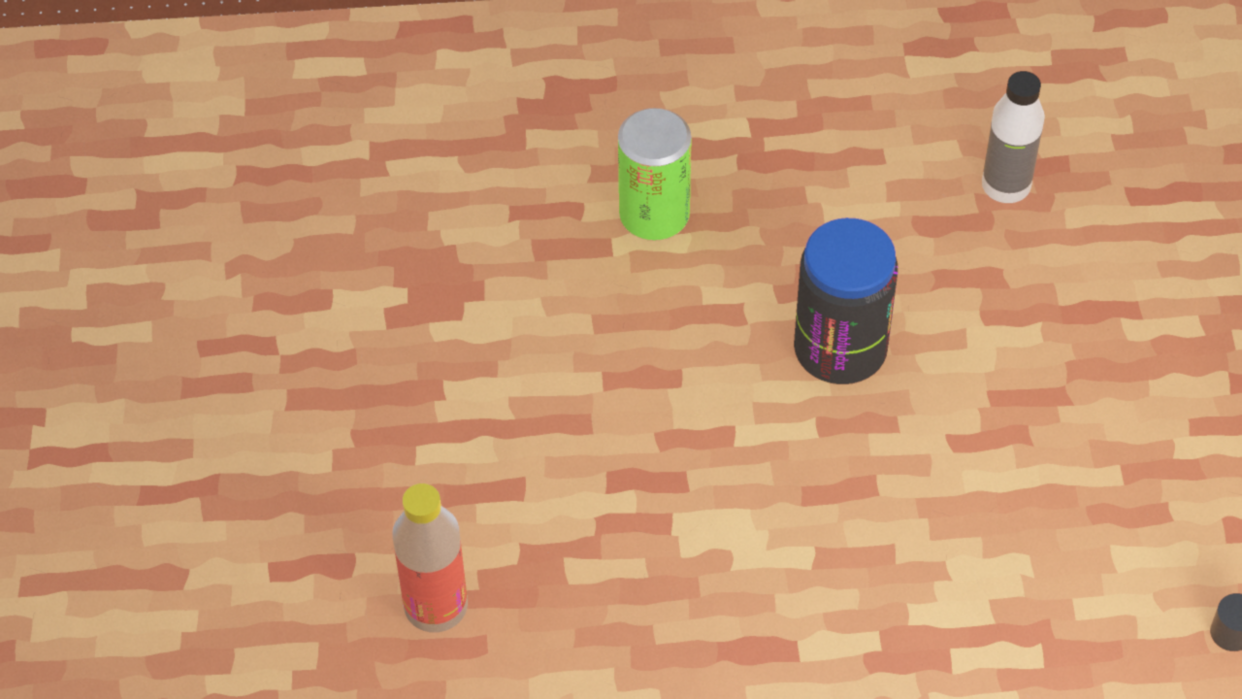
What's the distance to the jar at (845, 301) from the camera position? Around 7.6 feet.
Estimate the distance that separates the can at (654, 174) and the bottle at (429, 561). Around 1.5 feet.
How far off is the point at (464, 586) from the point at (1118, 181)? Around 2.5 feet.
